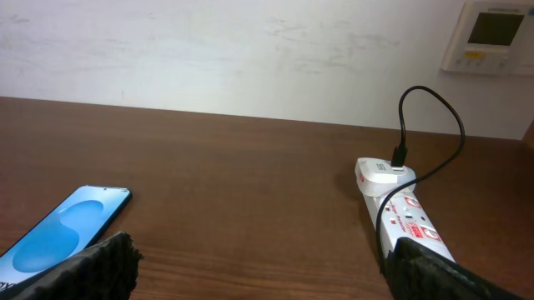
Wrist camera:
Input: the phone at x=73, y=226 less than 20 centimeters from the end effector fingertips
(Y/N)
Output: N.
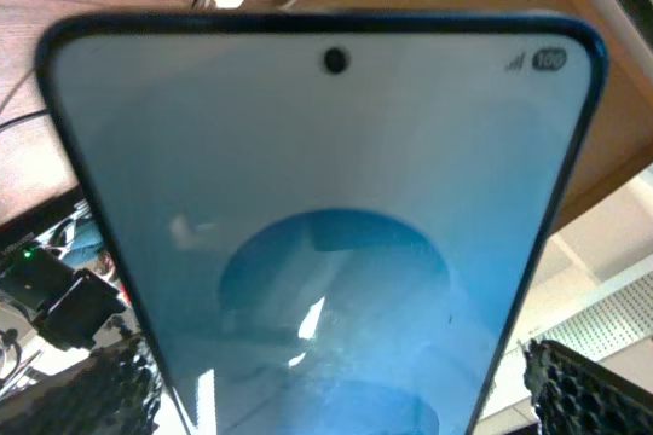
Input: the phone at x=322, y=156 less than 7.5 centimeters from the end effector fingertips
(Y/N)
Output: Y.
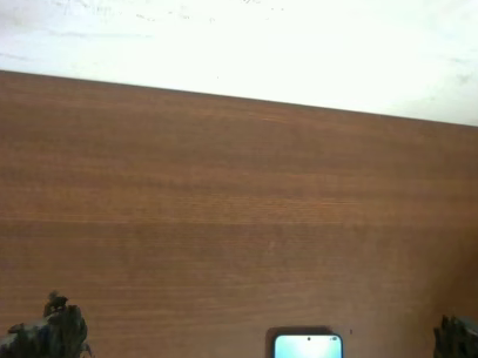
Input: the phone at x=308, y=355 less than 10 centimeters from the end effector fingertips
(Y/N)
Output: N.
